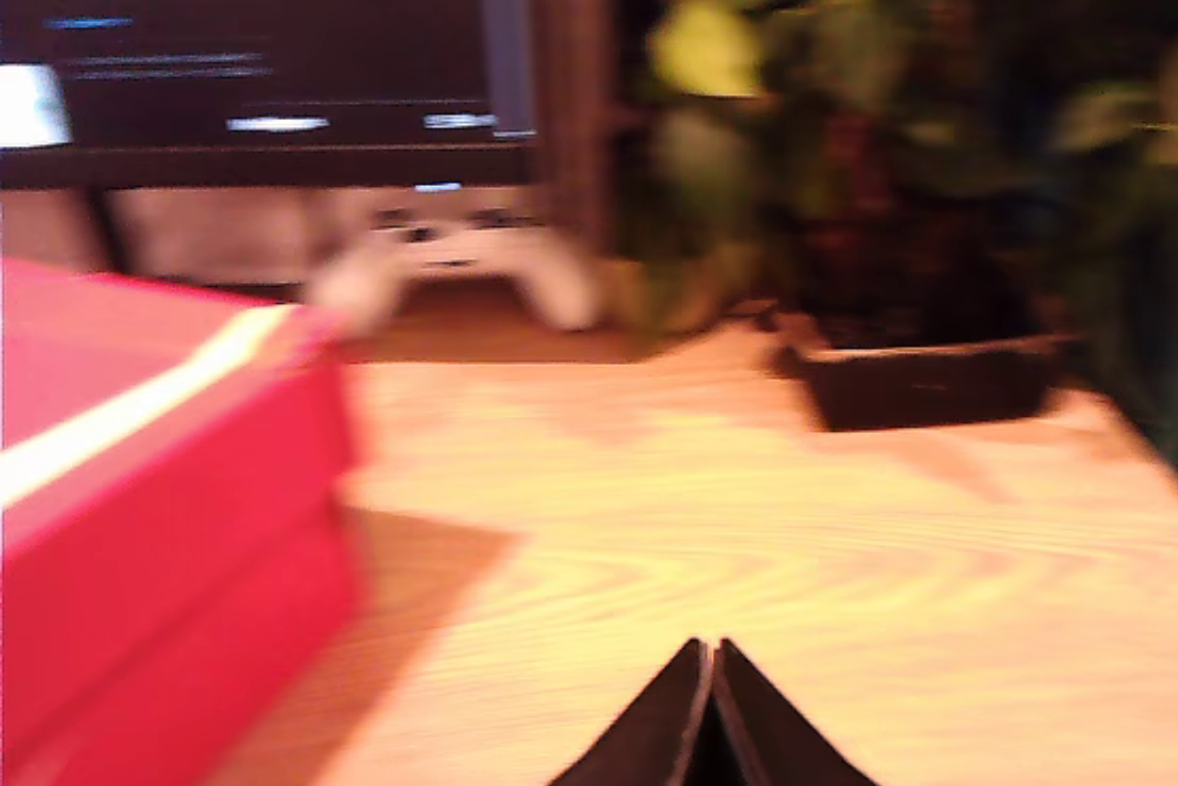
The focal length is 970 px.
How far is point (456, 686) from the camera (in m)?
0.32
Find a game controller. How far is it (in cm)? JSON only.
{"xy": [363, 286], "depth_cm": 54.7}
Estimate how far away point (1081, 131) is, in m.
0.38
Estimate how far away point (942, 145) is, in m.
0.41
